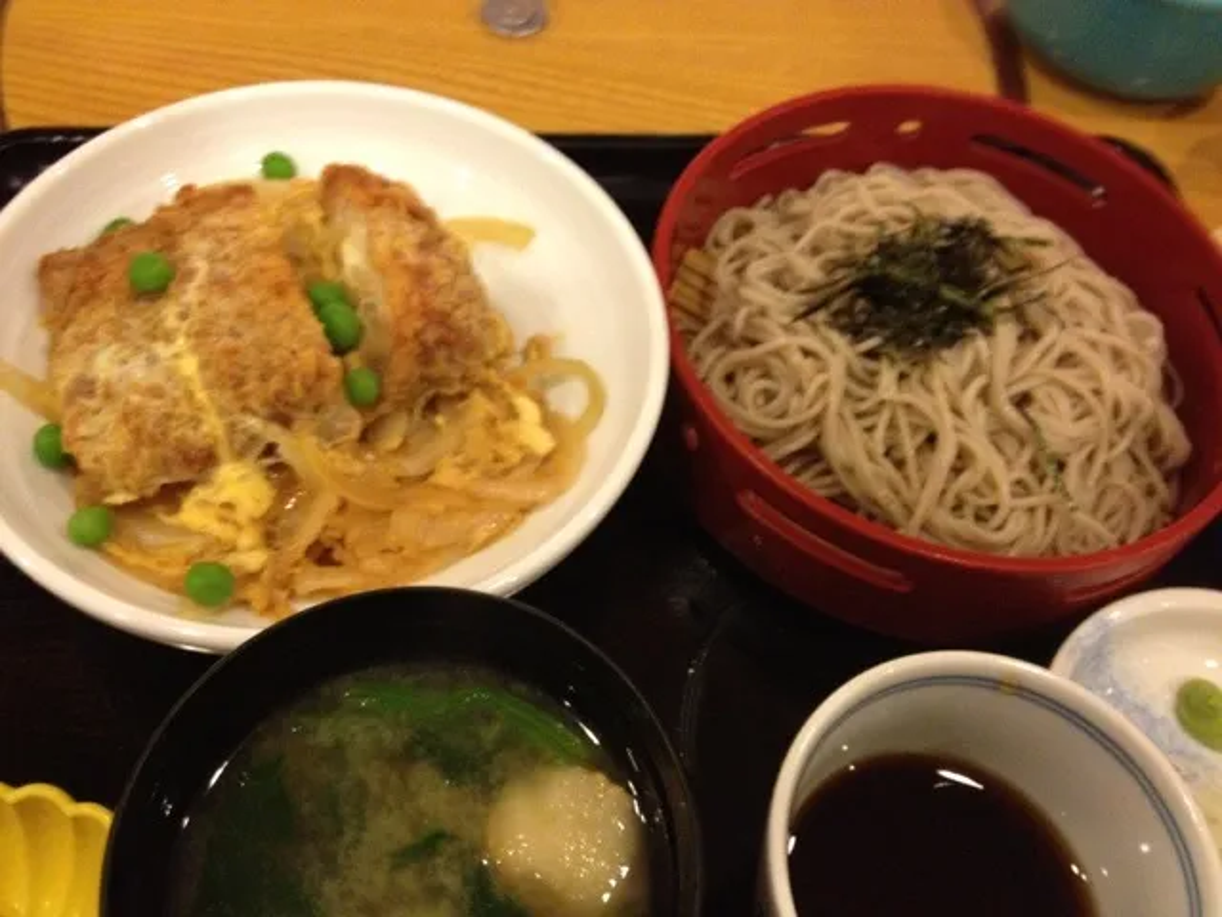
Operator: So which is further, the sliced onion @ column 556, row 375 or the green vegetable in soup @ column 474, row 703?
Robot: sliced onion
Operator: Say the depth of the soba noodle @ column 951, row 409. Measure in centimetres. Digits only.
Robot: 50.7
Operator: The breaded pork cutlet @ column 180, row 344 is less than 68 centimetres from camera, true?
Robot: yep
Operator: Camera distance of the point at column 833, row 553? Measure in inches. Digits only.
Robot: 18.0
